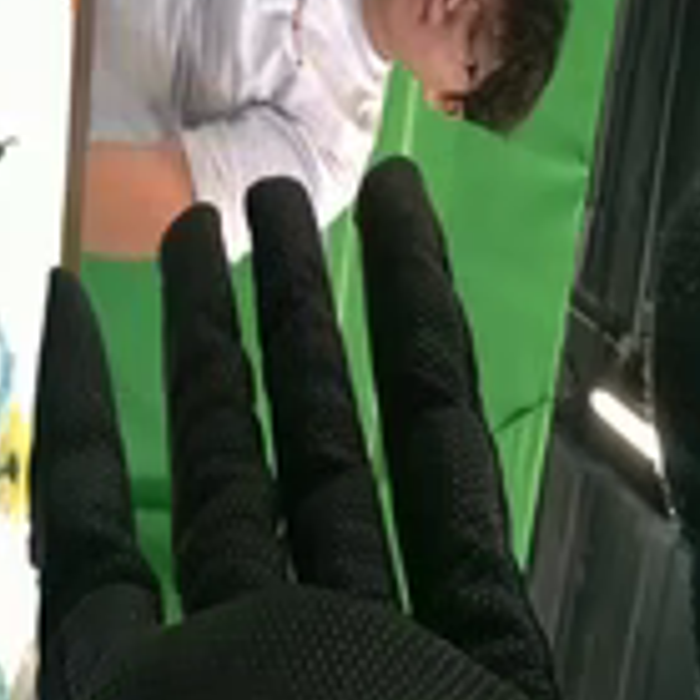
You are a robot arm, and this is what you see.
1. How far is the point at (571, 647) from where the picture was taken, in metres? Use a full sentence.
The point at (571, 647) appears at a camera distance of 2.819 metres.
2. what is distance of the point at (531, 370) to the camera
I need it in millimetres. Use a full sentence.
The point at (531, 370) appears at a camera distance of 1639 millimetres.
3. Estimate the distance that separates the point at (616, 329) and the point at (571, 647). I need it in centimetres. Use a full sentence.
In the real scene, the point at (616, 329) and the point at (571, 647) are separated by 88.9 centimetres, point to point.
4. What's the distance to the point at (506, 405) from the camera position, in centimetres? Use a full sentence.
Measured from the camera, the point at (506, 405) is 164.2 centimetres away.
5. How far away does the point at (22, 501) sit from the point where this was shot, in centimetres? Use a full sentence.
The depth of the point at (22, 501) is 35.4 centimetres.
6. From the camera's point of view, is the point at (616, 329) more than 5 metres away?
nope
